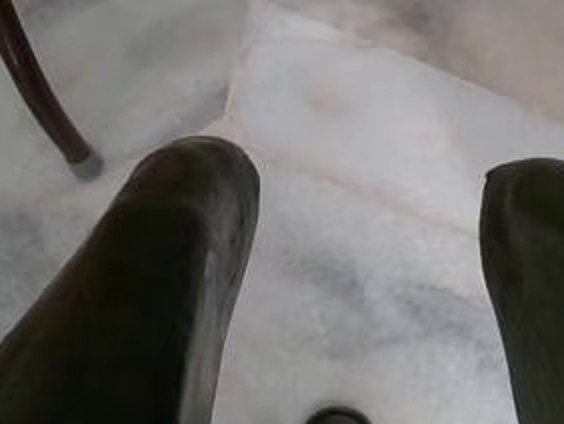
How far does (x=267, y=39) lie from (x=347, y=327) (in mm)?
255

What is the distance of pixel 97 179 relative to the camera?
0.690m

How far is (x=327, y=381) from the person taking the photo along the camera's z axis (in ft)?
2.167

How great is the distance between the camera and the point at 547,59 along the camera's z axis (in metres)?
0.673

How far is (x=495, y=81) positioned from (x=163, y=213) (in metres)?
0.639

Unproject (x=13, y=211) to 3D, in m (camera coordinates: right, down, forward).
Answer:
(-0.232, -0.003, 0.694)

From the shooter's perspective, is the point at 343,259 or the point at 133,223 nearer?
the point at 133,223

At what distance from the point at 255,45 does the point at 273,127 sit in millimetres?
75

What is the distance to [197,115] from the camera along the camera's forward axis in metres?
0.689

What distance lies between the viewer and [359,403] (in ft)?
2.156

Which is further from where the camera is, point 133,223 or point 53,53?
point 53,53

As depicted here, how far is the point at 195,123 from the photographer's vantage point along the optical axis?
2.258 ft

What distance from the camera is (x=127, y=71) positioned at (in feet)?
2.288

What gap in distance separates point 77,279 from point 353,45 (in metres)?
0.640

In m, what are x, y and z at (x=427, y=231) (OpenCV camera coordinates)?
(0.119, 0.014, 0.665)

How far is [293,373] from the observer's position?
66.3 centimetres

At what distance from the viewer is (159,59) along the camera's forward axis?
69.6 cm

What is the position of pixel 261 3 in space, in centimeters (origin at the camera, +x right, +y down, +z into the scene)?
(-2.0, -18.6, 69.4)

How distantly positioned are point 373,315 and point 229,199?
58.5cm

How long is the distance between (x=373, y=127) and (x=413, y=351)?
0.188m
